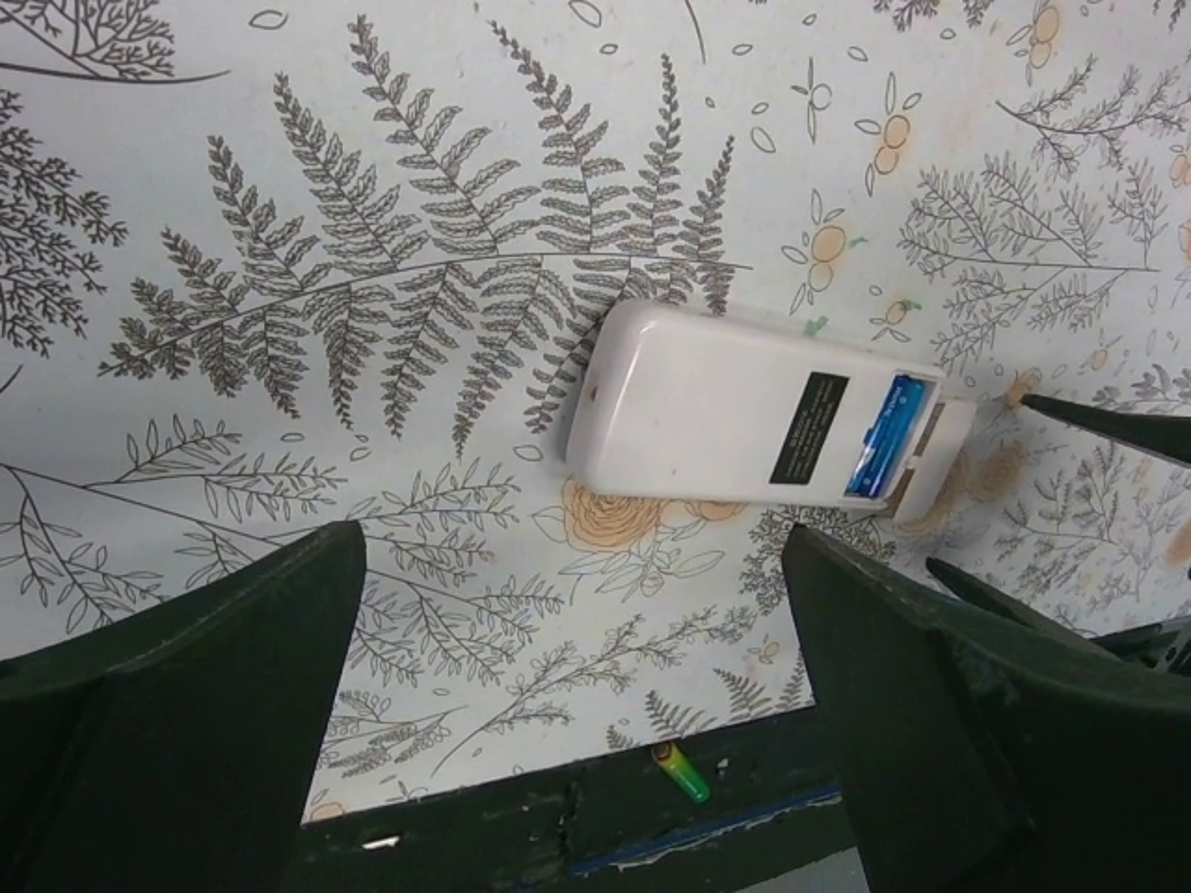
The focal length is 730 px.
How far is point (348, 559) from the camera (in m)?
0.141
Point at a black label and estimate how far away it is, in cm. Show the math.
Pixel: (825, 389)
Edges: (788, 483), (831, 374)
Apparent size = √((831 − 788)² + (483 − 374)²) = 117 px
Physical size ≈ 3.6 cm
Distance from the camera = focal length × physical size ÷ apparent size = 730 × 3.6 ÷ 117 = 22.5 cm
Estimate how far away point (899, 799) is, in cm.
9.6
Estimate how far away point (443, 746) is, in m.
0.240
